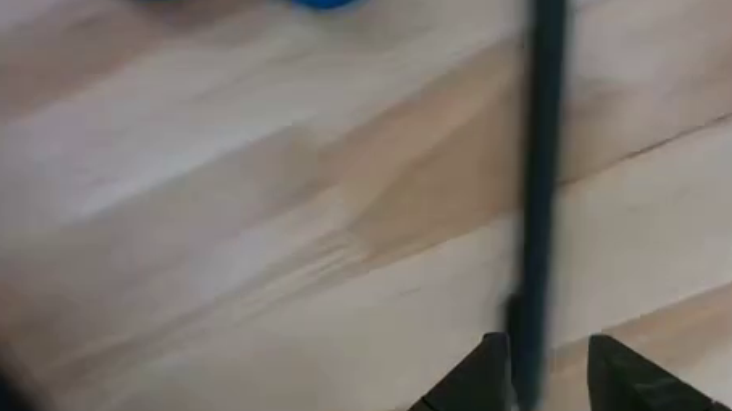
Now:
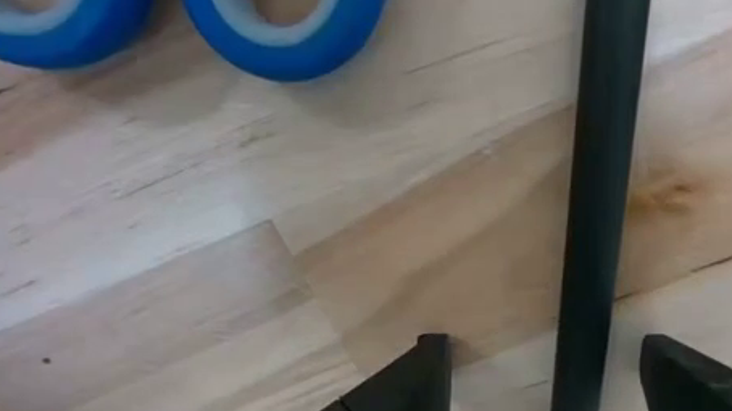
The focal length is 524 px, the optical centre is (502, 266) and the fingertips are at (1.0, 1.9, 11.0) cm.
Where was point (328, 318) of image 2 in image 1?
[342, 202]
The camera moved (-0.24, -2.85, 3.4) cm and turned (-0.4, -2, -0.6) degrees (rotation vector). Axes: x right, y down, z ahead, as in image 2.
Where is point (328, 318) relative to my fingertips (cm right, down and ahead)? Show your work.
Match in image 1: (342, 202)
Lens distortion: small
With the camera's turn undone = (342, 202) rotated by (0.4, 2, 0.6) degrees = (362, 197)
Parallax in y = 197 - 318 = -121 px
Pixels from centre = 197 - 266 = -69 px
Depth = (focal length * move down - pixels from centre * move ahead) / parallax = (524 * (-2.85) - (-69) * 3.4) / (-121) = (-1493.4 - (-234.6)) / (-121) = -1258.8 / (-121) = 10.4 cm
Right of the camera = (x - centre x) * depth / focal length = (328 - 502) * 10.4 / 524 = -3.5 cm
Down from the camera = (y - centre y) * depth / focal length = (318 - 266) * 10.4 / 524 = 1.0 cm
Offset = (right, down, depth) - fingertips = (-3.5, 1.0, 10.4) - (1.0, 1.9, 11.0) = (-4.5, -0.9, -0.6) cm
Between the fingers? maybe
